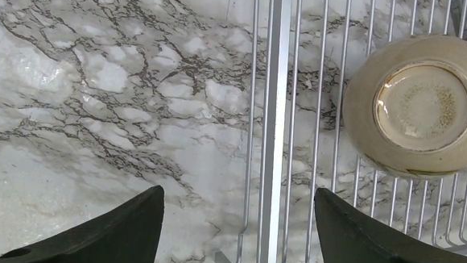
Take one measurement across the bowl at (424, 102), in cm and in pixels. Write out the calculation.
True size ≈ 10.1 cm
Edges: (424, 35), (424, 177)
Size in the image = 177 - 35 = 142 px
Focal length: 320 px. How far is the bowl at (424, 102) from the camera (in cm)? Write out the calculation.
Depth = focal length · true size / size in the image = 320 · 10.1 / 142 = 22.8 cm
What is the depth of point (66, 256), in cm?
7.2
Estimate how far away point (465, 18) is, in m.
0.358
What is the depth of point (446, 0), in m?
0.359
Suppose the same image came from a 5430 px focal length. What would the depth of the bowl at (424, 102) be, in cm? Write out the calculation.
Depth = focal length · true size / size in the image = 5430 · 10.1 / 142 = 386.2 cm
